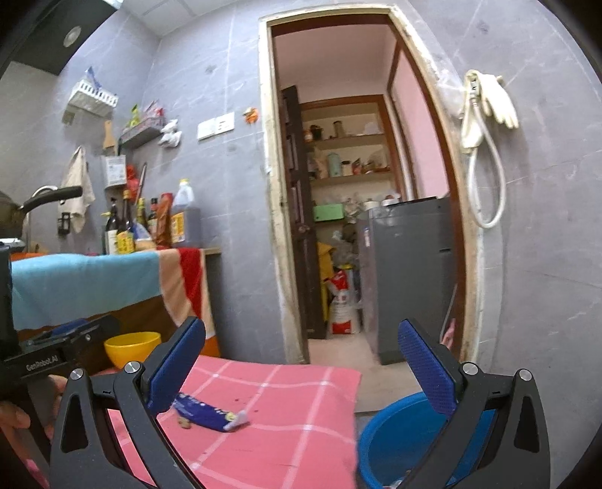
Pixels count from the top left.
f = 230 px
The range from the camera to the spot at <346, 137> is one hundred eighty-six centimetres.
Relative to the camera, the spot at <380, 131> is deeper than the spot at <430, 374> by one hundred seventy-seven centimetres.
Of the spot at <403, 426> and the spot at <224, 88>, the camera is farther from the spot at <224, 88>.
The spot at <148, 159> lies at roughly eighty-eight centimetres from the camera.
The estimated depth of the spot at <311, 82> from the camera is one hundred eighty-five centimetres.
